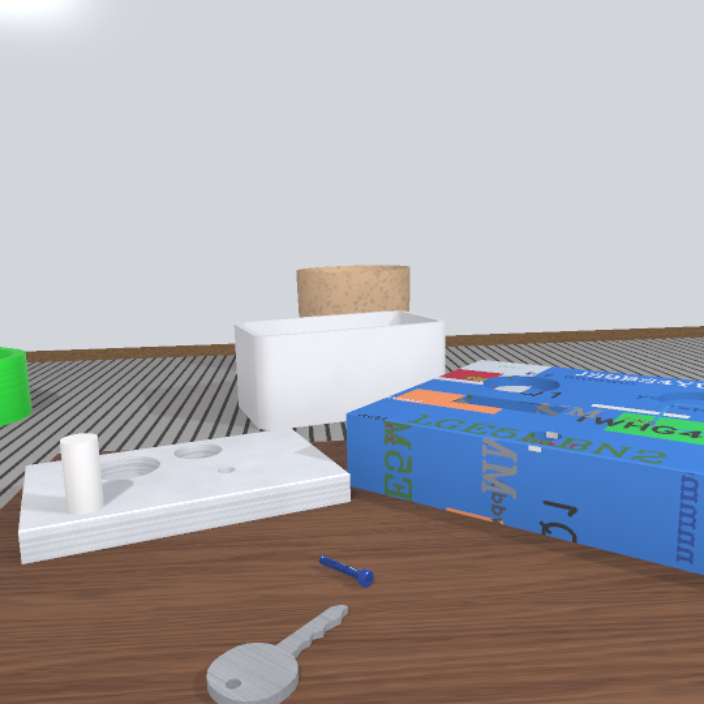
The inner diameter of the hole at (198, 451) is 23 mm.
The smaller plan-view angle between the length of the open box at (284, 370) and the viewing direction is 69 degrees.
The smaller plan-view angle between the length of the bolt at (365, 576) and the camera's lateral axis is 40 degrees.
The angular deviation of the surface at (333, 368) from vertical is 0 degrees.
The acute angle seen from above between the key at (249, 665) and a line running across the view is 53 degrees.
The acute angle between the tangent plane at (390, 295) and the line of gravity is 1 degree.
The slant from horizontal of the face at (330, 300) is 89 degrees.
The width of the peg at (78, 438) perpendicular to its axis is 14 mm.
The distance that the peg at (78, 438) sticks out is 28 mm.
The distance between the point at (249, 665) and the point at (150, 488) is 118 mm.
